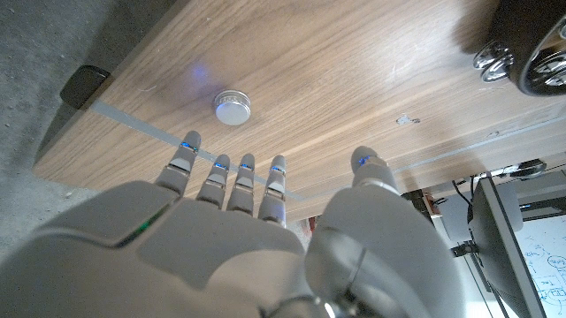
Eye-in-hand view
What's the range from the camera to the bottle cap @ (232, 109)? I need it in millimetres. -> roughly 202 millimetres
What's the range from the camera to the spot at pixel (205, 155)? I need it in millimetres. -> roughly 294 millimetres
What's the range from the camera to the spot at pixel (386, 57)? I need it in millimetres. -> roughly 188 millimetres
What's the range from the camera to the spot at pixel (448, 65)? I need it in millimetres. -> roughly 206 millimetres
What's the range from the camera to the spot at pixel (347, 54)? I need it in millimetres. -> roughly 179 millimetres
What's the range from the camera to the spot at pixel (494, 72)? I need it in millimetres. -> roughly 180 millimetres
